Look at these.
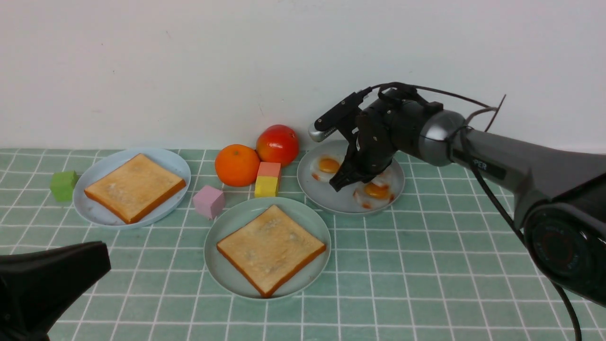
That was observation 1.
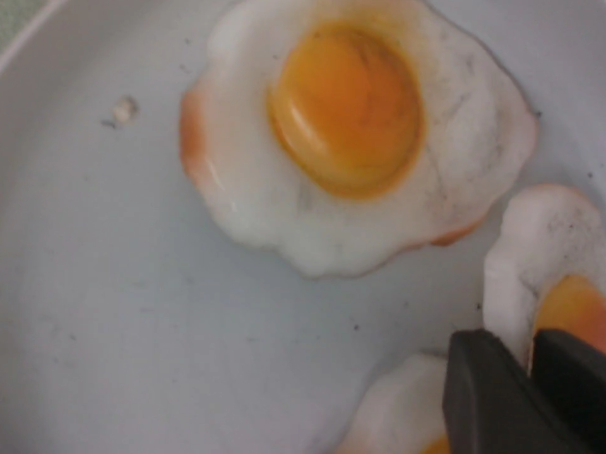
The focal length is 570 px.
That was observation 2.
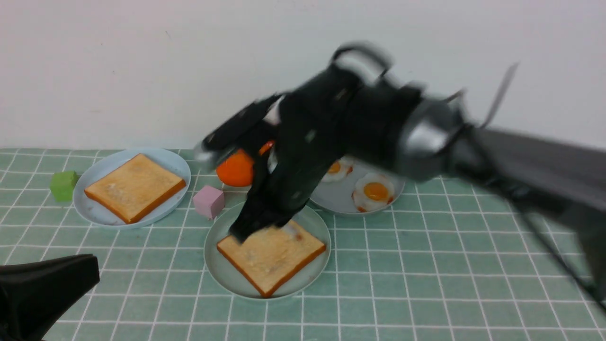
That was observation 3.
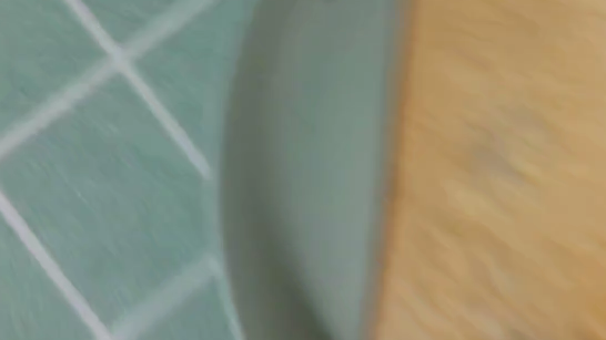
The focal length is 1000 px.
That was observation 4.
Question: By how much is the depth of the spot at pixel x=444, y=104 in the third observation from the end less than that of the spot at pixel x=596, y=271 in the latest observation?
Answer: 2.5 in.

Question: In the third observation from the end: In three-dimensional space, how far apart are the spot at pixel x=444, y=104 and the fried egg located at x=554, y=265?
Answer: ~1.9 in.

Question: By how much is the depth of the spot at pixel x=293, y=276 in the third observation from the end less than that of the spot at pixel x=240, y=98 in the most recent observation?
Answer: 3.9 in.

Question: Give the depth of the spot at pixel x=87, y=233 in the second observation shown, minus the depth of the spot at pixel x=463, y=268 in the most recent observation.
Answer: -3.6 in.

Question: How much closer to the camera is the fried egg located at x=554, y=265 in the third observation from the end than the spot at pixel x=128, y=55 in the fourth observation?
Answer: 4.3 in.

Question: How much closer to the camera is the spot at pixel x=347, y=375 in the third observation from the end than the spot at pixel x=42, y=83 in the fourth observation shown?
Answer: 4.1 in.

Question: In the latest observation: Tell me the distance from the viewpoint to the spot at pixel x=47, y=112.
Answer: ~9.3 in.

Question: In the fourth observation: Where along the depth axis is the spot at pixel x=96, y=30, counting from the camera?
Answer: ~9.4 in.

